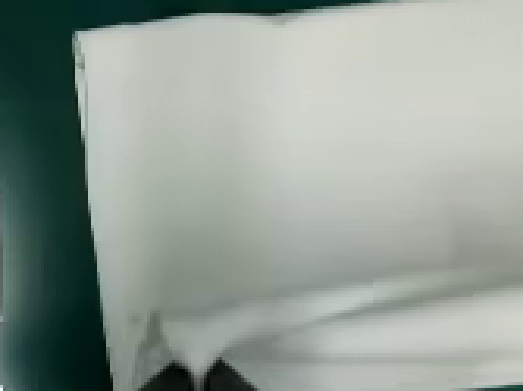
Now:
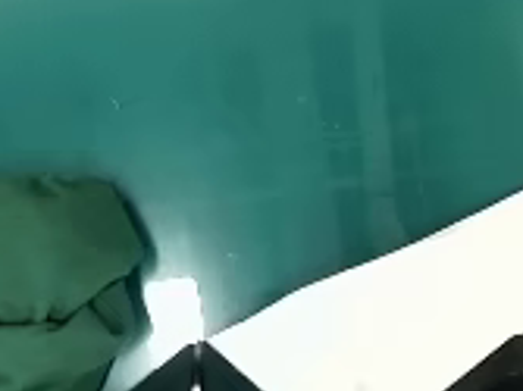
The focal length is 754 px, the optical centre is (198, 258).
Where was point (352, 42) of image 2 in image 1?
out of view
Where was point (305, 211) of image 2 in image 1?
out of view
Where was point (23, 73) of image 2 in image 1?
out of view
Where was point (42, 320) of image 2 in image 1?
out of view
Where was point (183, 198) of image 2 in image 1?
out of view
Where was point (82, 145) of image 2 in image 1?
out of view
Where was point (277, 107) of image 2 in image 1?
out of view
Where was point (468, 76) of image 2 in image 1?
out of view
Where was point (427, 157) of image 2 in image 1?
out of view
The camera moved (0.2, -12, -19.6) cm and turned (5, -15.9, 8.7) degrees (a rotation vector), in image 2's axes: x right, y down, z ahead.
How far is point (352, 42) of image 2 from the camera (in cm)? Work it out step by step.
In image 1: out of view, so can't triangulate
Depth ≈ 50.4 cm
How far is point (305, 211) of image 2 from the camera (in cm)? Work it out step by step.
In image 1: out of view, so can't triangulate
Depth ≈ 50.1 cm
